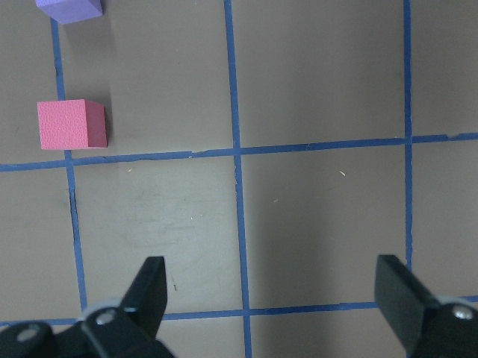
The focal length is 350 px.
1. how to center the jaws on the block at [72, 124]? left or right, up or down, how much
left: 23.1 cm; up: 4.6 cm
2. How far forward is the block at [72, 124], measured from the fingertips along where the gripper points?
28.0 cm
